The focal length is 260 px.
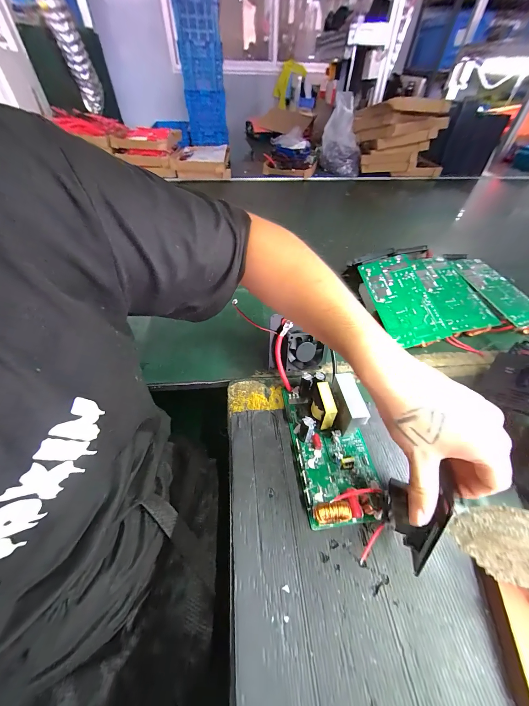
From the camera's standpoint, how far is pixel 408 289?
0.493 meters

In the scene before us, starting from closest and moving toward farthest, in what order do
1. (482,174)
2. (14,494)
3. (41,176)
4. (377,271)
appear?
(41,176)
(14,494)
(377,271)
(482,174)

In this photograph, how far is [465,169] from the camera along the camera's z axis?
1.133m

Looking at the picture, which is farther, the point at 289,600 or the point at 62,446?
the point at 289,600

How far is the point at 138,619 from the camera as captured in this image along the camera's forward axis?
0.313 m

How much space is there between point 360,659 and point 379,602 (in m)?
0.045

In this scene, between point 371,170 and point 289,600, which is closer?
point 289,600

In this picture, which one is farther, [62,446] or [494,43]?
[494,43]

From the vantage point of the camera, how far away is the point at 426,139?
102.3 centimetres

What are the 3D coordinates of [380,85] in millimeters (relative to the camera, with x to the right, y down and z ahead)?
(546, -1262, 1249)

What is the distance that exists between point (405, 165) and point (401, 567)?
137.5cm

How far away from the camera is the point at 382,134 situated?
1.049 meters

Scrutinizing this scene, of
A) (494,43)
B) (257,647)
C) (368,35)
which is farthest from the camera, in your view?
(494,43)

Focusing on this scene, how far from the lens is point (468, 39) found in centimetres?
154.6

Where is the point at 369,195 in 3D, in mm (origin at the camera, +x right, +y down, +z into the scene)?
(432, -646, 1087)

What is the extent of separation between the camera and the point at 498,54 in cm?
133.8

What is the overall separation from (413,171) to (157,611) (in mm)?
1572

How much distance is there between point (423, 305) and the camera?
1.568ft

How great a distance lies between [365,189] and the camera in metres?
1.093

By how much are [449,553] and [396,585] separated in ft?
0.230

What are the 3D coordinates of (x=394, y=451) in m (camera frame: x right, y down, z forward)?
(0.172, 0.130, 0.351)

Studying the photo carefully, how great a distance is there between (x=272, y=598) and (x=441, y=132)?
1.512 metres

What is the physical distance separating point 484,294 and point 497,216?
2.865ft
